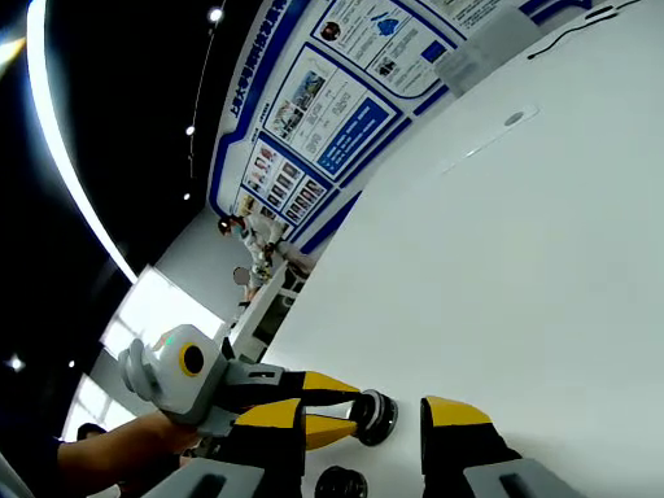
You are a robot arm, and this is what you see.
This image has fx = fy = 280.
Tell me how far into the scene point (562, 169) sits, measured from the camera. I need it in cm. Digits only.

17

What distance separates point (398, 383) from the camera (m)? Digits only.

0.20

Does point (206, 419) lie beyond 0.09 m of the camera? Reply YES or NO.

YES.

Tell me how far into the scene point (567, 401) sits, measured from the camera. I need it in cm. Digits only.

8

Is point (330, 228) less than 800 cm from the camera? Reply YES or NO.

YES.

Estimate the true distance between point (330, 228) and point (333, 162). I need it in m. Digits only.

1.07

